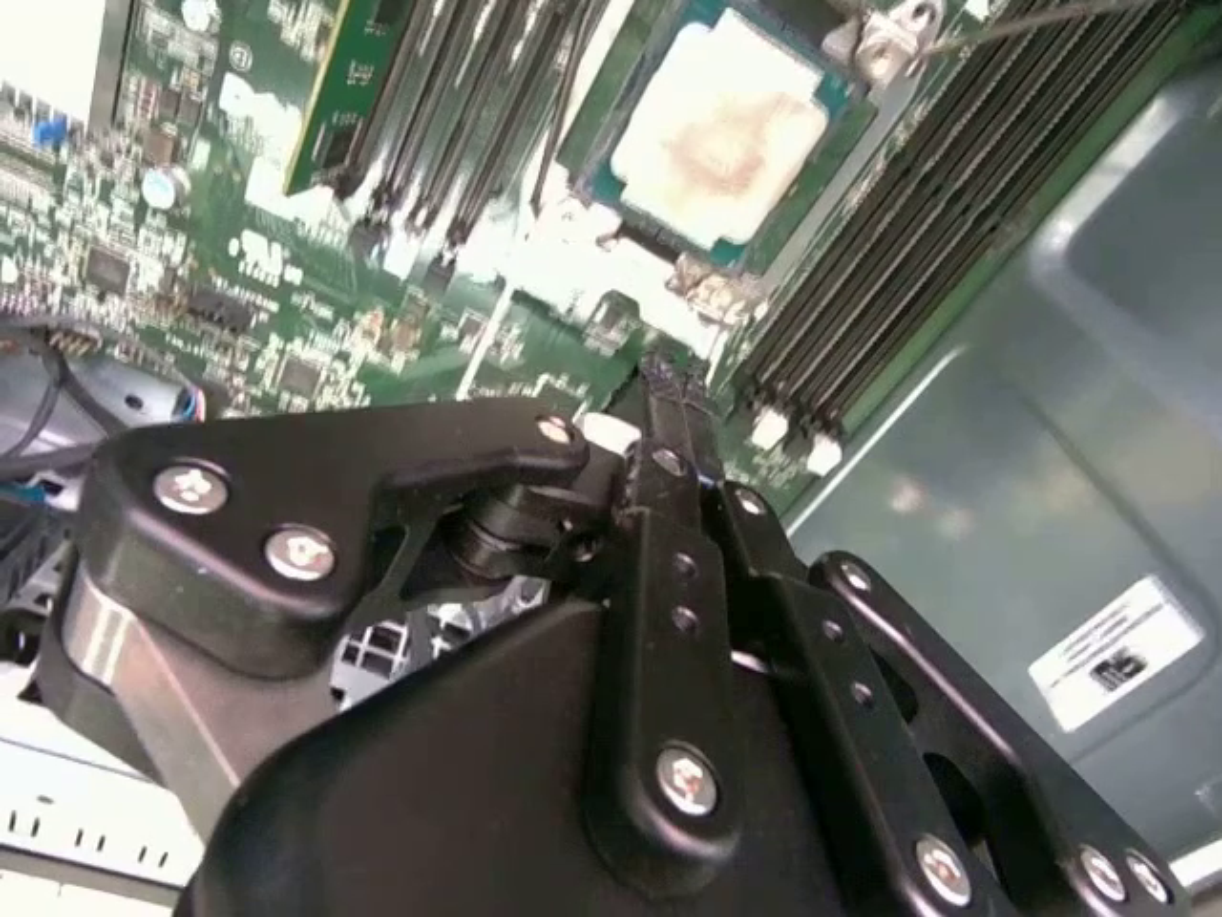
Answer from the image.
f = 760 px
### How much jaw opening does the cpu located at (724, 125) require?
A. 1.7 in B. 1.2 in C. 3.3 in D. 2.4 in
A

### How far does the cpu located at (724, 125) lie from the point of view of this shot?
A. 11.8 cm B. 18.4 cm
B

